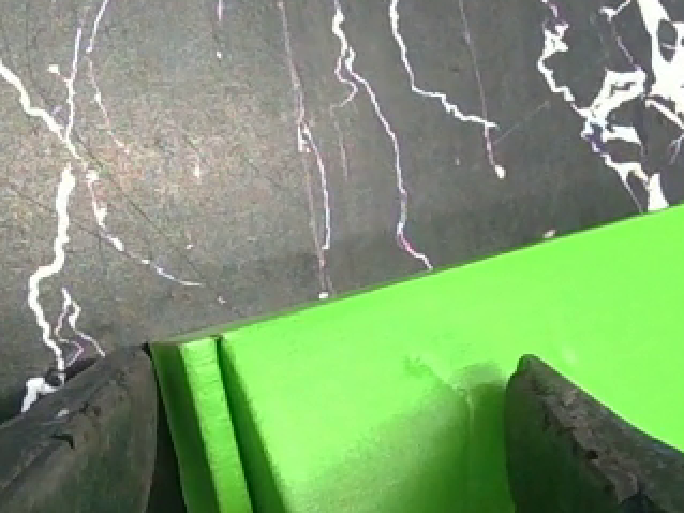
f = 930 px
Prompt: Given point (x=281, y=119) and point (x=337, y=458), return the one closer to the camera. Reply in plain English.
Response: Weighing point (x=281, y=119) against point (x=337, y=458) for camera distance, the nearer is point (x=337, y=458).

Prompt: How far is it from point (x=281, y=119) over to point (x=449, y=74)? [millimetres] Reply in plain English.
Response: The segment joining point (x=281, y=119) and point (x=449, y=74) has a length of 38 millimetres.

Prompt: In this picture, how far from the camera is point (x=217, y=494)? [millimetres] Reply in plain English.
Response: The range from the camera to point (x=217, y=494) is 137 millimetres.

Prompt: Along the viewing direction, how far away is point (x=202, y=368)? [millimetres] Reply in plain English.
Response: The image puts point (x=202, y=368) at a depth of 138 millimetres.

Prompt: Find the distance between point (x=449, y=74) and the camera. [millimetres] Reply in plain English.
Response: Relative to the camera, point (x=449, y=74) sits at a depth of 189 millimetres.

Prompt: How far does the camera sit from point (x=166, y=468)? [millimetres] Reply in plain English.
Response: Relative to the camera, point (x=166, y=468) sits at a depth of 160 millimetres.

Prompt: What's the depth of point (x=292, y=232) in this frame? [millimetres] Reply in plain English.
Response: Along the camera's viewing axis, point (x=292, y=232) is 172 millimetres out.

